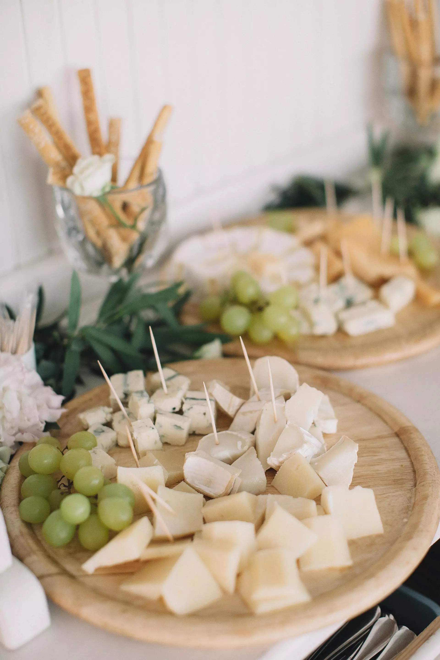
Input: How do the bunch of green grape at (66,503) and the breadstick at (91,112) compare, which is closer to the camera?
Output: the bunch of green grape
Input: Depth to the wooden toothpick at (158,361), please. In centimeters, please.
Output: roughly 76 cm
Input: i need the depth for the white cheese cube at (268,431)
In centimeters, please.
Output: roughly 75 cm
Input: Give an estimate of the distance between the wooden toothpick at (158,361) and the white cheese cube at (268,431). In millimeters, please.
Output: roughly 104 mm
